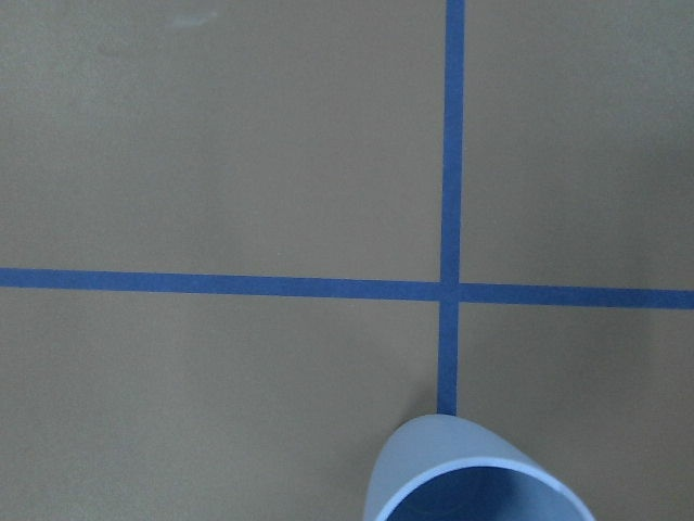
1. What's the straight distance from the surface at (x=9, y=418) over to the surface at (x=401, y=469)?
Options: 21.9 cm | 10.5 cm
21.9 cm
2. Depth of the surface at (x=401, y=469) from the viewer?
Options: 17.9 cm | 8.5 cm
17.9 cm
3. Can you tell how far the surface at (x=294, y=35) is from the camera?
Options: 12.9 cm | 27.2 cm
27.2 cm
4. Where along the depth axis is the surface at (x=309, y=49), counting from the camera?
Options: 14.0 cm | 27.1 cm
27.1 cm
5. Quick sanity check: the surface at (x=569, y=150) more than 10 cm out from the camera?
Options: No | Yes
Yes
